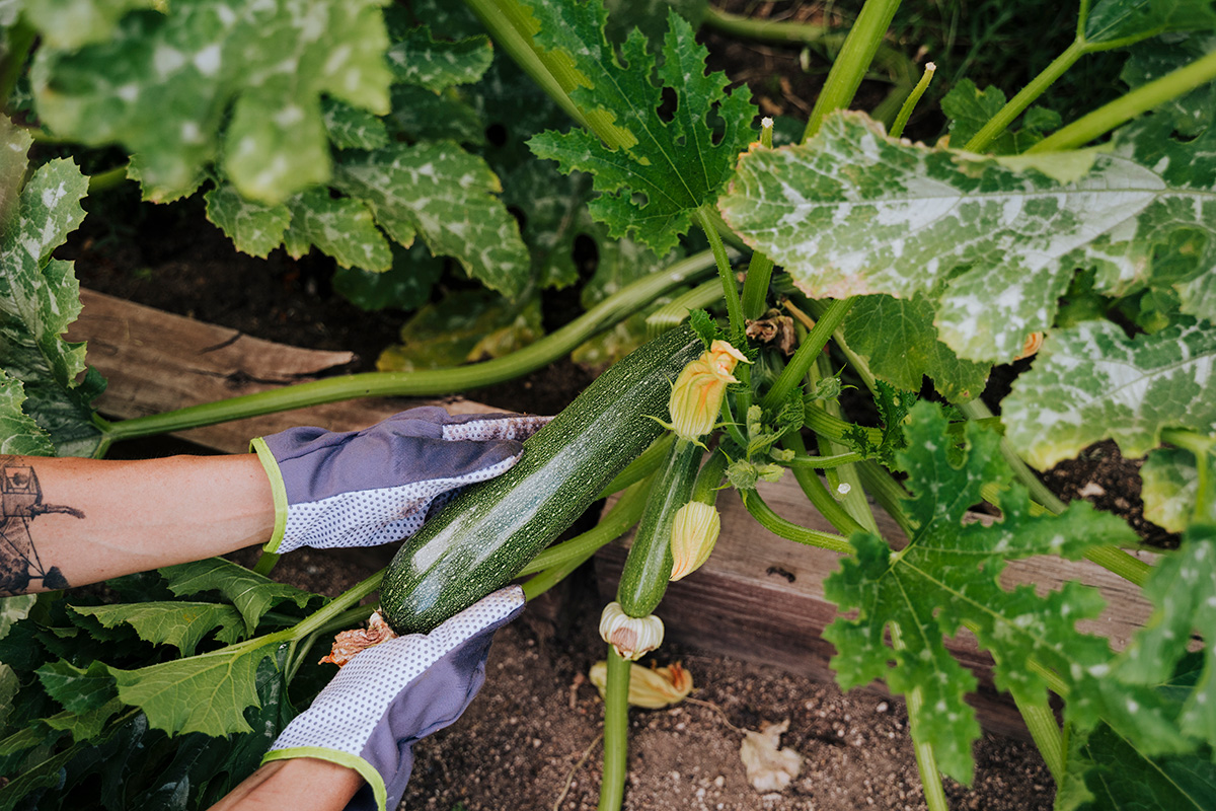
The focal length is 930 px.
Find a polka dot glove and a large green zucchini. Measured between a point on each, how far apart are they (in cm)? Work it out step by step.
Polka dot glove: at (382, 474), depth ~ 59.5 cm
Large green zucchini: at (534, 492), depth ~ 59.4 cm
Gap across the image ~ 9.8 cm
Depth gap = 59.5 - 59.4 = 0.1 cm
Distance = sqrt(gap across the image**2 + depth gap**2) = sqrt(9.8**2 + 0.1**2) = 9.8 cm
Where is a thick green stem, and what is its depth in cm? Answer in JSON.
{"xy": [424, 378], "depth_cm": 72.9}
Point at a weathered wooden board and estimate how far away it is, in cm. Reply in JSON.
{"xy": [795, 608], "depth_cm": 71.4}
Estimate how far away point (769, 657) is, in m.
0.780
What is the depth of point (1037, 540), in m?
0.448
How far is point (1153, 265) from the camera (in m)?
0.474
